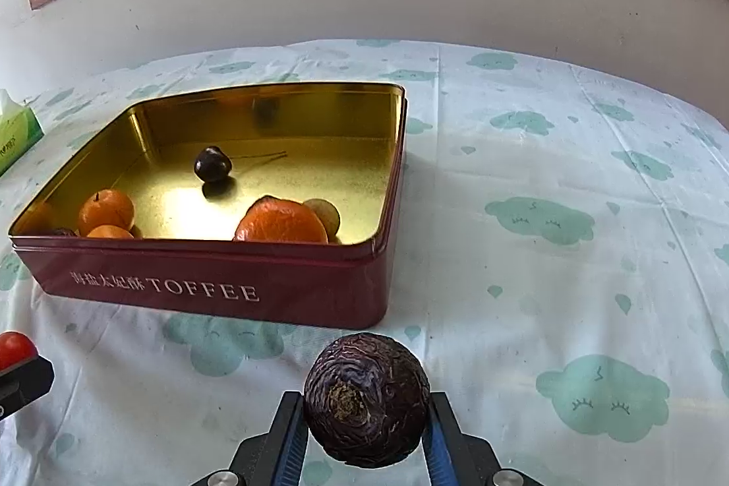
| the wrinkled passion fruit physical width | 0.035 m |
